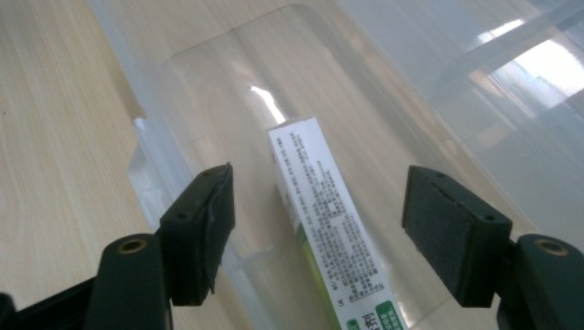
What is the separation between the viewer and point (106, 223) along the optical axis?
233mm

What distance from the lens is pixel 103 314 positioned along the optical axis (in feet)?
0.160

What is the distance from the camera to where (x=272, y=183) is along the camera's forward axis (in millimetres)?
246

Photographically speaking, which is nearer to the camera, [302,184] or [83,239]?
[302,184]

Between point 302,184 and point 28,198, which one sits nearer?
point 302,184

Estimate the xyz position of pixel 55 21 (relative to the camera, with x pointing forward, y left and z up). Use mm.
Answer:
(298, 236, 144)

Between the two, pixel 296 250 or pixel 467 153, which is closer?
pixel 296 250

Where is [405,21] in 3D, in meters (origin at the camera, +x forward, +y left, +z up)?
(0.304, -0.117, 0.147)

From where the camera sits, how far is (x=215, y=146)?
10.07 inches

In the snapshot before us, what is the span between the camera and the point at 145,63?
282 millimetres

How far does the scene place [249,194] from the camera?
24.3 cm

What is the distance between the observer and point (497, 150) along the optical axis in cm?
26.1

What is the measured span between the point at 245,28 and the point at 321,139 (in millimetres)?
199

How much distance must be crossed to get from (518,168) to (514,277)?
0.796 feet

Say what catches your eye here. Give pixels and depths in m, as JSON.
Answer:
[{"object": "box", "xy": [324, 227], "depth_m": 0.138}]

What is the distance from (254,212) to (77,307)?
6.97 inches

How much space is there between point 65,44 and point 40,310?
0.321 m

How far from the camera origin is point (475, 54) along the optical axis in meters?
0.293
